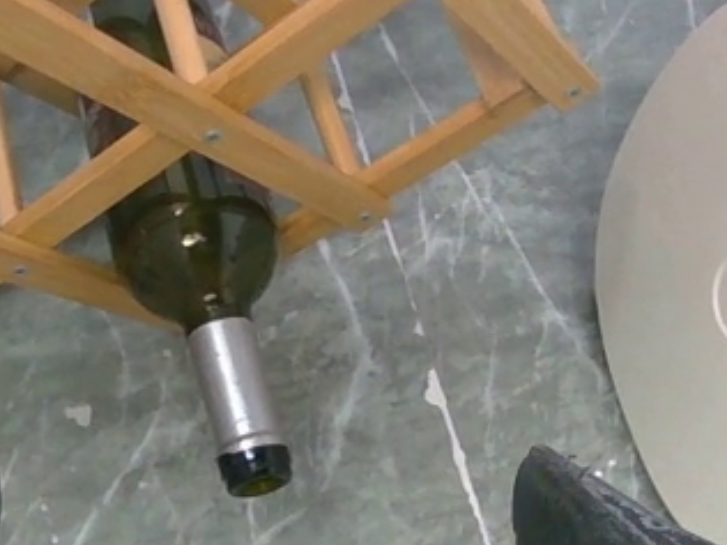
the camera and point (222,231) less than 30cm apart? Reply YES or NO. NO
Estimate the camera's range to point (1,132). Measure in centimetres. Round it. 43
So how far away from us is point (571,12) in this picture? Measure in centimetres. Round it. 69
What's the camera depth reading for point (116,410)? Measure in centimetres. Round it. 47
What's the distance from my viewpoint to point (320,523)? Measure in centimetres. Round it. 46
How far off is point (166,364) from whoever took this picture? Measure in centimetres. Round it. 49
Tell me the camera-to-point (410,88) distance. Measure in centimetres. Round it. 62
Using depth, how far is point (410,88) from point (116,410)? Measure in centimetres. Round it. 28
